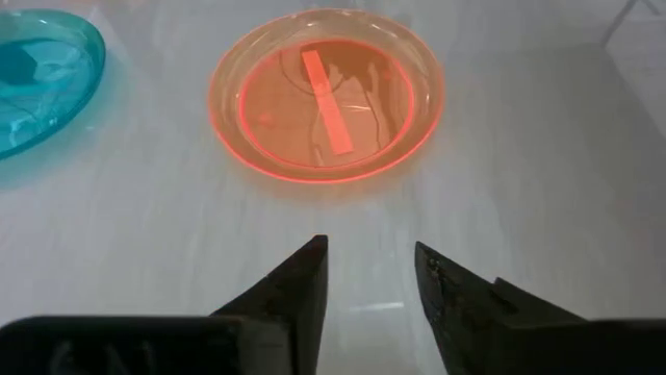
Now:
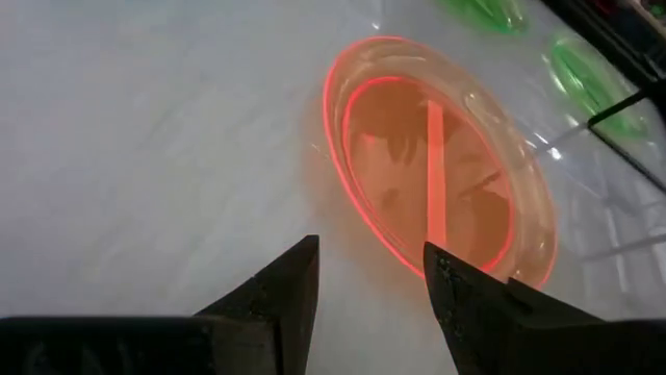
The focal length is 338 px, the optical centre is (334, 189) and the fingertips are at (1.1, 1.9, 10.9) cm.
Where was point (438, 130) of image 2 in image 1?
[319, 69]
